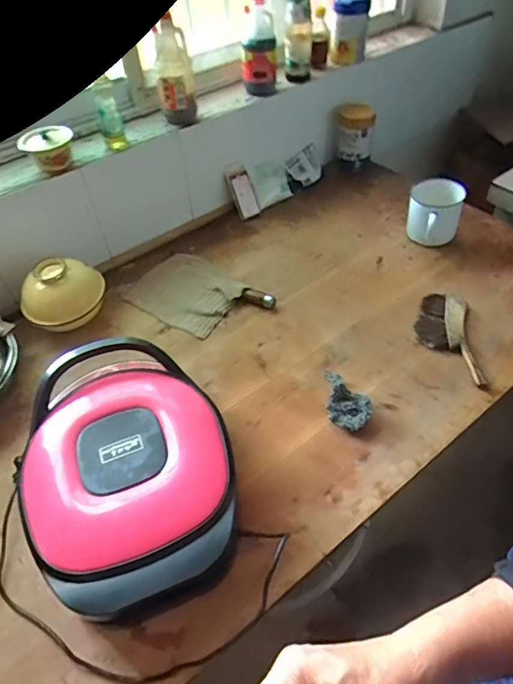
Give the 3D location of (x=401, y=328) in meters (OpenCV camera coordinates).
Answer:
(0.326, -0.030, 1.068)

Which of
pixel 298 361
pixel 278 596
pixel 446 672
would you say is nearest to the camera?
pixel 446 672

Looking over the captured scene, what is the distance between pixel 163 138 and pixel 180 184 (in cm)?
12.7

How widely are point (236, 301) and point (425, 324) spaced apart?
0.435 metres

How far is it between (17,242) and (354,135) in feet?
3.472

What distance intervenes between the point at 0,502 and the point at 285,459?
20.08 inches

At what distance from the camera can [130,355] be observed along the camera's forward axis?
984 millimetres

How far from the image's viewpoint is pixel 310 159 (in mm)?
1510

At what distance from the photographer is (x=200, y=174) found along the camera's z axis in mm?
1325

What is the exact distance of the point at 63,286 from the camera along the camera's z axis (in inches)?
40.99

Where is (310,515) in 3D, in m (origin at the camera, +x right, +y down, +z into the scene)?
(0.091, 0.293, 0.811)

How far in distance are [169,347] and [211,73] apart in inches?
35.18

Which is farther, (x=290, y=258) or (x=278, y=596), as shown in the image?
(x=290, y=258)

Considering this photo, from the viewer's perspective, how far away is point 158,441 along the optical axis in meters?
0.767

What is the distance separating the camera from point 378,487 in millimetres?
838

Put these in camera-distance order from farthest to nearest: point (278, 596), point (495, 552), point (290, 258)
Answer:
1. point (495, 552)
2. point (290, 258)
3. point (278, 596)

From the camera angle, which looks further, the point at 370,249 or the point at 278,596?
the point at 370,249

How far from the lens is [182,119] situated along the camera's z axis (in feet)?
4.012

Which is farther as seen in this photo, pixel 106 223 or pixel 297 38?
pixel 297 38

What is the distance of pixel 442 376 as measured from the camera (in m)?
0.967

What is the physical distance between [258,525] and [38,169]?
0.903 m

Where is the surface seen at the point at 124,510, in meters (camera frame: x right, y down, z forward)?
(-0.189, 0.243, 0.689)

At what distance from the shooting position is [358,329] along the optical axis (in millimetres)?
1066
